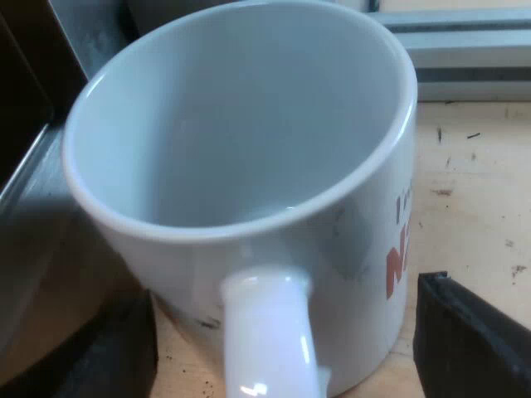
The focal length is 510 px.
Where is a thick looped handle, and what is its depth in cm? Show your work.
Pixel: (265, 331)
Edge pixels: (224, 334), (311, 331)
Size in the image = sqrt((311 - 224)^2 + (334 - 331)^2) = 87 px
Actual size ≈ 1.7 cm
Depth = focal length * actual size / size in the image = 510 * 1.7 / 87 = 10.0 cm
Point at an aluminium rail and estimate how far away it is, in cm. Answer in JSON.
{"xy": [465, 50], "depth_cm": 21.9}
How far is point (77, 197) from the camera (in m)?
0.108
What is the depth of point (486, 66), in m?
0.222
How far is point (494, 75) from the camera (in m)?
0.226
